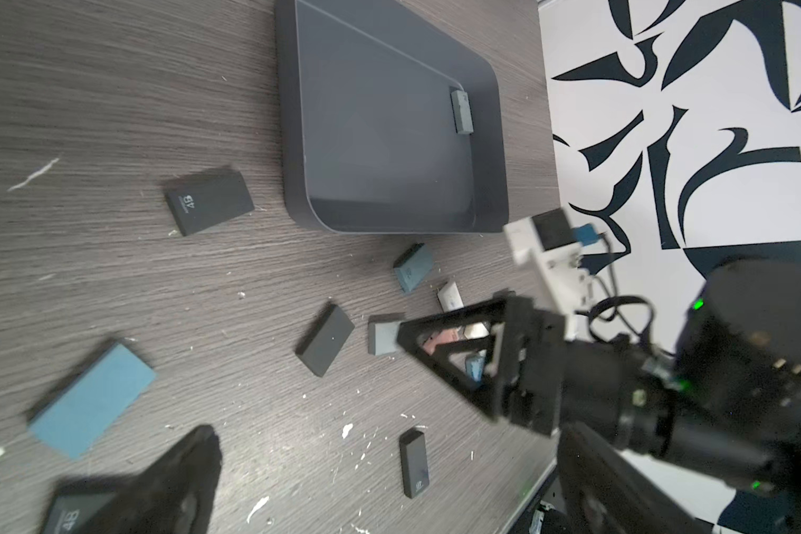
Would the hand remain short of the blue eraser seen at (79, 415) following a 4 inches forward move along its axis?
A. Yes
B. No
B.

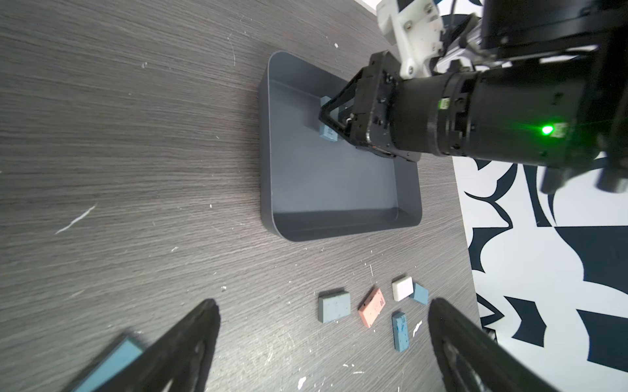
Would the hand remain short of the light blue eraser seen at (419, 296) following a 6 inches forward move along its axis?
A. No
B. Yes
B.

